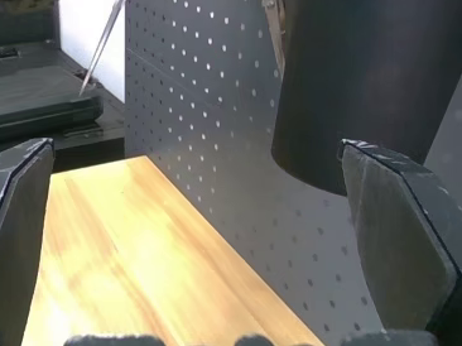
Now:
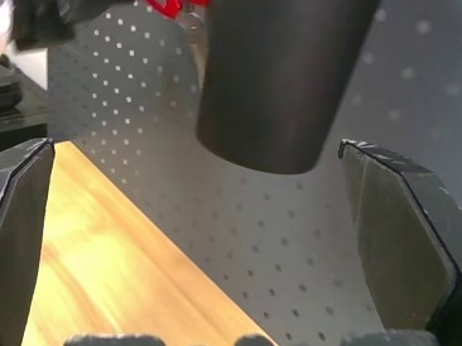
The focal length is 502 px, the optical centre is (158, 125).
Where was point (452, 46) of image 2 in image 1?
out of view
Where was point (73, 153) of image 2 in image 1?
[149, 168]
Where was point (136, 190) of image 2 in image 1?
[212, 208]
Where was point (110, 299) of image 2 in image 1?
[181, 323]
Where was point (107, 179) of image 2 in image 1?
[182, 196]
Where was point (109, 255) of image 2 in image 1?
[181, 275]
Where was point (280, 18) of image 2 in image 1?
[368, 22]
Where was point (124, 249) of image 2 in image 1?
[197, 270]
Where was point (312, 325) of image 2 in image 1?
out of view
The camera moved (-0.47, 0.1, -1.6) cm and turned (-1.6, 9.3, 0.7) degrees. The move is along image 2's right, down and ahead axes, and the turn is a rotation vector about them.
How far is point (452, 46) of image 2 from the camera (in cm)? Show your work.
In image 1: out of view, so can't triangulate
Estimated depth ~ 24.1 cm
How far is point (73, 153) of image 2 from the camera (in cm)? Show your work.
In image 1: (149, 168)
Lens distortion: small
Corrected for the turn = (149, 168) rotated by (1.6, -9.3, -0.7) degrees = (67, 155)
Shift in x = 67 - 73 = -6 px, too small to triangulate
Estimated depth ~ 61.7 cm
